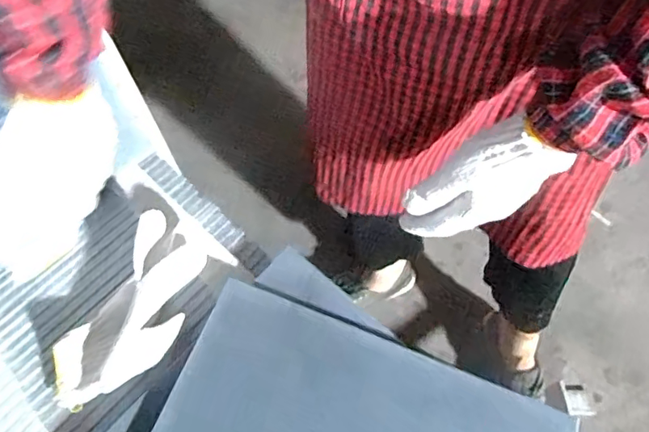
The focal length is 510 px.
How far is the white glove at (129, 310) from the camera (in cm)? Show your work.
Opposite edges: (184, 234), (68, 410)
Actual span ~ 18.9 cm
Span in the image = sqrt((184 - 68)**2 + (410 - 234)**2) = 211 px
Distance from the camera = focal length * actual span / span in the image = 510 * 18.9 / 211 = 45.7 cm
